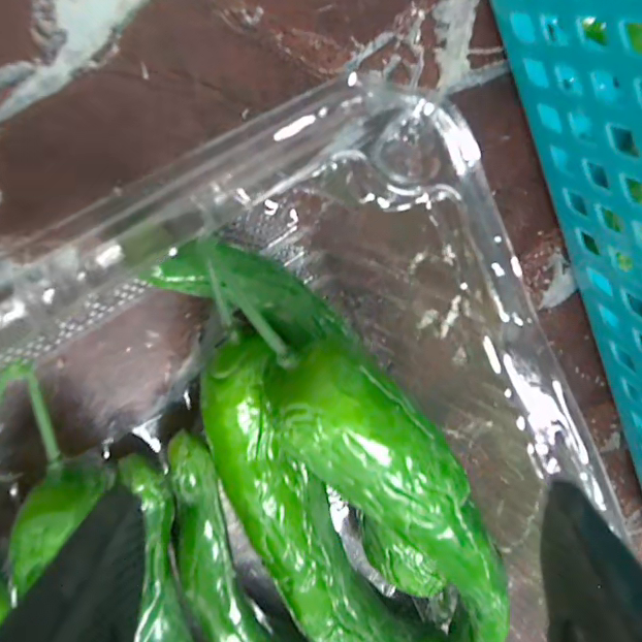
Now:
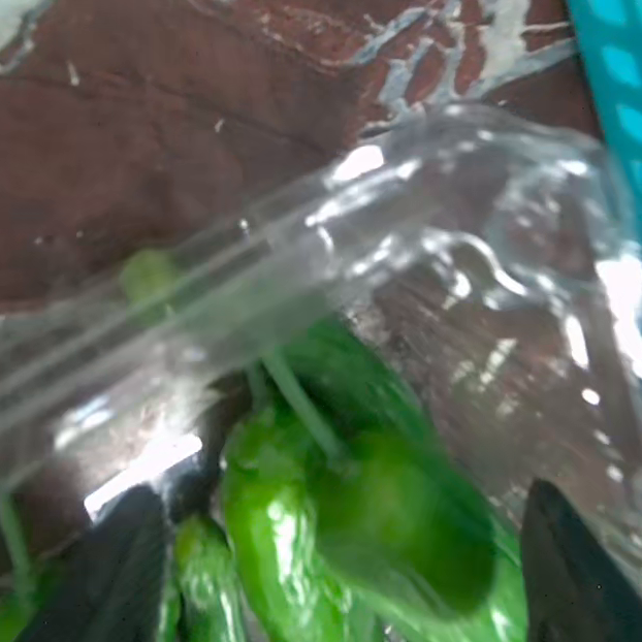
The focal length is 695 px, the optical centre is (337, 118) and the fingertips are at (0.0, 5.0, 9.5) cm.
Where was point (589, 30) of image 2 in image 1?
[513, 49]
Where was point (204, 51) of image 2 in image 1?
[236, 58]
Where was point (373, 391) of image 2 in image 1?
[316, 322]
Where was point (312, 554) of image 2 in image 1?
[273, 446]
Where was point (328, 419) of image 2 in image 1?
[280, 335]
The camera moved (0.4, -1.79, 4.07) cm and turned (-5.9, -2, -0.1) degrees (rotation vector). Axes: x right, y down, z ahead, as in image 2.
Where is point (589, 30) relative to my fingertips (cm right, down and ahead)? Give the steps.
Same point in image 1: (513, 49)
Lens distortion: small
Without the rotation = (513, 49) rotated by (5.9, 2, 0.1) degrees = (542, -25)
Parallax in y = -25 − 30 = -55 px
Pixels from centre = -25 − 118 = -143 px
Depth = (focal length × move down − pixels from centre × move ahead) ÷ parallax = (695 × (-1.79) − (-143) × 4.07) ÷ (-55) = (-1244.05 − (-582.01)) ÷ (-55) = -662.04 ÷ (-55) = 12.0 cm
Right of the camera = (x − centre x) × depth ÷ focal length = (589 − 337) × 12.0 ÷ 695 = 4.4 cm
Down from the camera = (y − centre y) × depth ÷ focal length = (30 − 118) × 12.0 ÷ 695 = -1.5 cm
From the fingertips = (right, down, depth) − fingertips = (4.4, -1.5, 12.0) − (0.0, 5.0, 9.5) = (4.4, -6.5, 2.5) cm
Is that point where the fingertips would close? no
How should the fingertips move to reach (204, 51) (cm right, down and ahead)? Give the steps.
Same point in image 1: (236, 58)
Lens distortion: small
Without the rotation = (236, 58) rotated by (5.9, 2, 0.1) degrees = (260, -15)
Parallax in y = -15 − 51 = -66 px
Pixels from centre = -15 − 118 = -133 px
Depth = (focal length × move down − pixels from centre × move ahead) ÷ parallax = (695 × (-1.79) − (-133) × 4.07) ÷ (-66) = (-1244.05 − (-541.31)) ÷ (-66) = -702.74 ÷ (-66) = 10.6 cm
Right of the camera = (x − centre x) × depth ÷ focal length = (204 − 337) × 10.6 ÷ 695 = -2.0 cm
Down from the camera = (y − centre y) × depth ÷ focal length = (51 − 118) × 10.6 ÷ 695 = -1.0 cm
From the fingertips = (right, down, depth) − fingertips = (-2.0, -1.0, 10.6) − (0.0, 5.0, 9.5) = (-2.0, -6.0, 1.1) cm
Is that point where the fingertips would close? no
